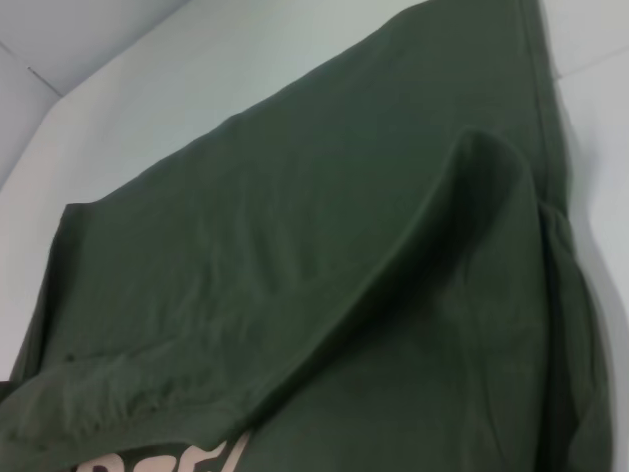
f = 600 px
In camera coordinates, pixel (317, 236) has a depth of 385 mm.
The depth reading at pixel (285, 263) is 388 mm.
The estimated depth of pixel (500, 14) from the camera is 409 mm.
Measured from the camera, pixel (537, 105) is 335 mm away.
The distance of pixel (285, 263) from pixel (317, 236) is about 27 mm.
